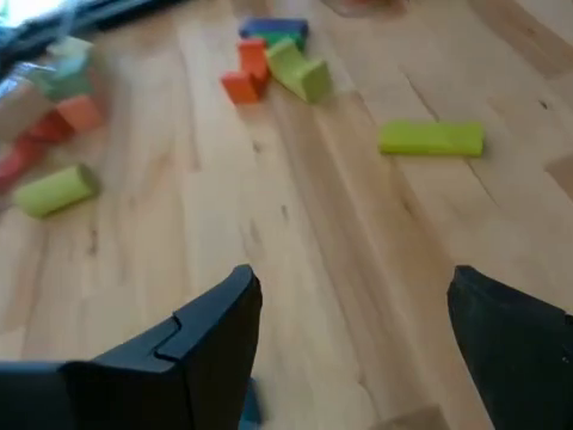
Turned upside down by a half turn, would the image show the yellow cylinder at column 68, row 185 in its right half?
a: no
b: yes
b
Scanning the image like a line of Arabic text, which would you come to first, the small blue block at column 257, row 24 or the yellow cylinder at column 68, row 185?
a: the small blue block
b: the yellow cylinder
a
